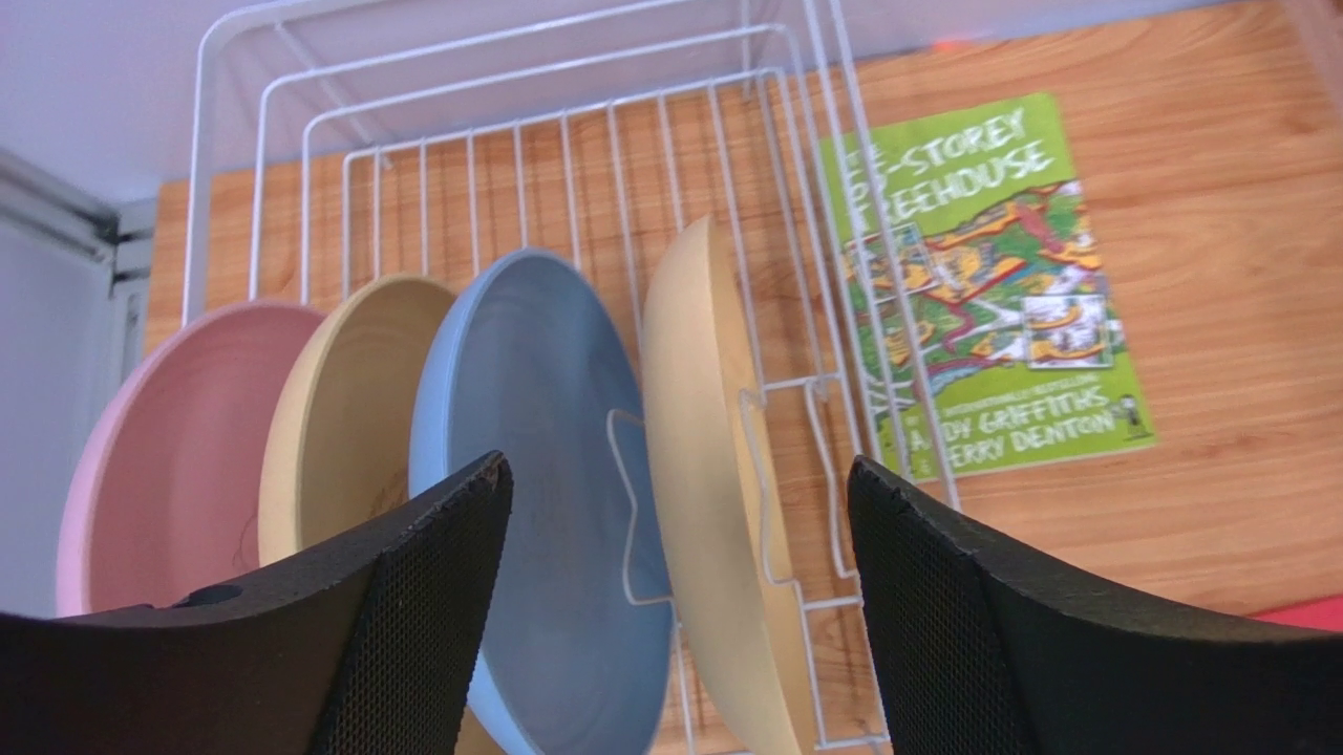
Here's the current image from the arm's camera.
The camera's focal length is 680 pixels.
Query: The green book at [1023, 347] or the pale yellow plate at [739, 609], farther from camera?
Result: green book
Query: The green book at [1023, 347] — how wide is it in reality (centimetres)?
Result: 12.9
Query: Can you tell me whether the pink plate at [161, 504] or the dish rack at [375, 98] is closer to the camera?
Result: pink plate
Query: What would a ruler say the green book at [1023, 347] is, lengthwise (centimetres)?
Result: 19.5
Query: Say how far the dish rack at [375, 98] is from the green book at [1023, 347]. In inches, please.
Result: 15.2
